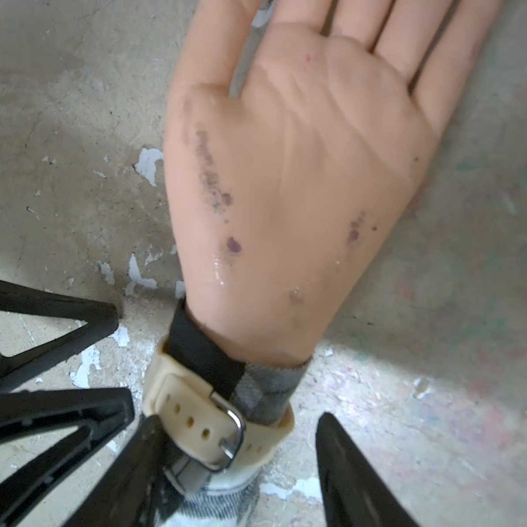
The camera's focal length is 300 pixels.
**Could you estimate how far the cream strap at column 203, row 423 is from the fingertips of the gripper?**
Around 0.012m.

